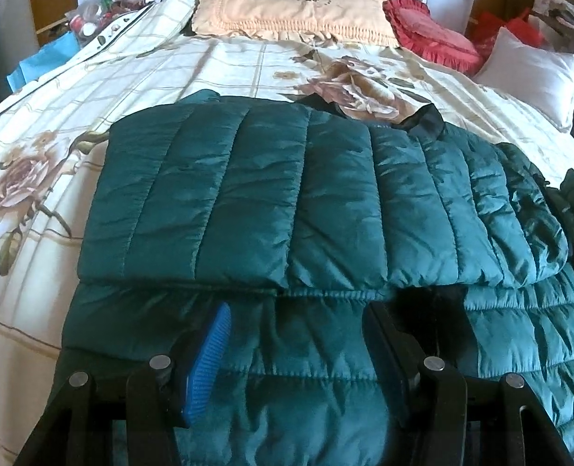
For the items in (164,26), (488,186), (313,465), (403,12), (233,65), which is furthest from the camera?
(403,12)

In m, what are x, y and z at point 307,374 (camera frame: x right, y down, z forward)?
(0.009, 0.068, 0.127)

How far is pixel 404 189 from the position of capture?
0.174 m

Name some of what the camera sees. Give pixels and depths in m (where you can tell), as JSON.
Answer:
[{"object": "peach pillow", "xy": [294, 10], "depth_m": 0.707}, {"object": "bed sheet", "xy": [40, 212]}, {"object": "big green puffy jacket", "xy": [299, 222], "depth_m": 0.158}, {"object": "red frilly cushion", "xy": [431, 33], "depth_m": 0.698}, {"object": "white pillow", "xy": [534, 77]}]

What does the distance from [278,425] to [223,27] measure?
37.78 inches

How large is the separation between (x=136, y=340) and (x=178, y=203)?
82 millimetres

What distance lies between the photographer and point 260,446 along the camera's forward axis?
10.4 cm

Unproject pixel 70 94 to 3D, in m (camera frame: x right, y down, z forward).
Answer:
(-0.430, -0.275, 0.407)

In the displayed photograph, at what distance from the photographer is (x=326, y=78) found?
0.416 m

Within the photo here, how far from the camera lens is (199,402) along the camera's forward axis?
73mm

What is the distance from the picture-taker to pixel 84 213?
0.738 ft

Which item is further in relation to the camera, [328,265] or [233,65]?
[233,65]

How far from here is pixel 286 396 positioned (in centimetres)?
12.0

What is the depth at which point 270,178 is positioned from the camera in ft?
0.568

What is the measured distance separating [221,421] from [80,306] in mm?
109

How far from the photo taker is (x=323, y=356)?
0.133m

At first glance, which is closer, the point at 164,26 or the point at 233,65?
the point at 233,65
